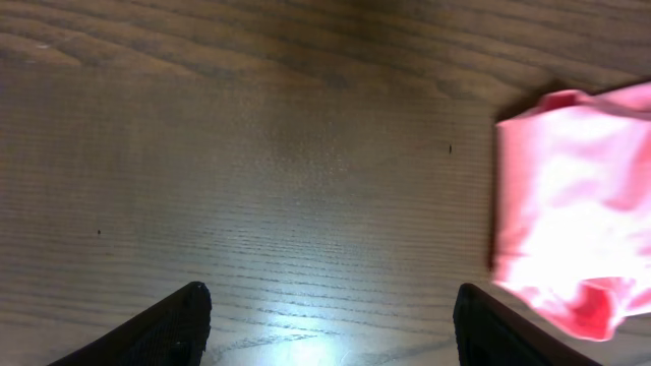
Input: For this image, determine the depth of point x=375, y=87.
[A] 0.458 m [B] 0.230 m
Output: B
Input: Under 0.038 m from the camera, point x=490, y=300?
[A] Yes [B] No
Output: B
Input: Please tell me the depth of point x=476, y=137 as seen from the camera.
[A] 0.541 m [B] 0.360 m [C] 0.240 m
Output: C
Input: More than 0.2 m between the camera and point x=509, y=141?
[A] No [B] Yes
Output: B
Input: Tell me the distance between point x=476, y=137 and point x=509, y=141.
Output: 0.023 m
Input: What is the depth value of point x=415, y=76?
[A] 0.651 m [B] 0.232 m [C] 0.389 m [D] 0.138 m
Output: B
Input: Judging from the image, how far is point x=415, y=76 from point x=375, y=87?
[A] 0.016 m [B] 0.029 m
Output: B
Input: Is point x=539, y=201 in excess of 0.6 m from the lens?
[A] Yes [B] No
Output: B
